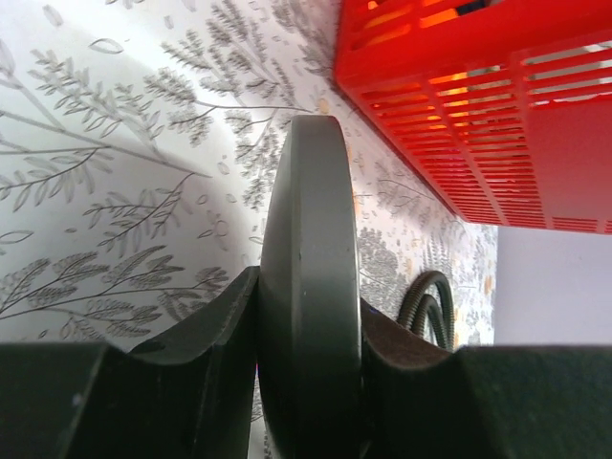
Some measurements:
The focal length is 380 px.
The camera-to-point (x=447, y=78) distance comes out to 22 cm.
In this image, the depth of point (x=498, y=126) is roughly 26 cm.
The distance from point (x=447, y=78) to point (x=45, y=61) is 20 cm.
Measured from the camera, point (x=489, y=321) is 76 cm away.
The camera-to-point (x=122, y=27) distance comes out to 14 cm.
